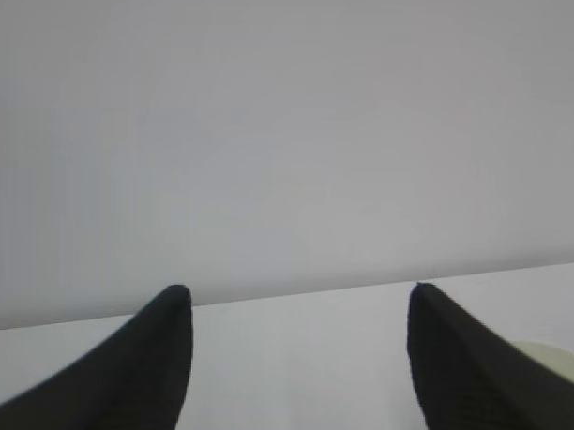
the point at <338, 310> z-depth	45.5 cm
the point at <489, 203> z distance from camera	46.2 cm
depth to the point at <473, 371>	8.4 cm
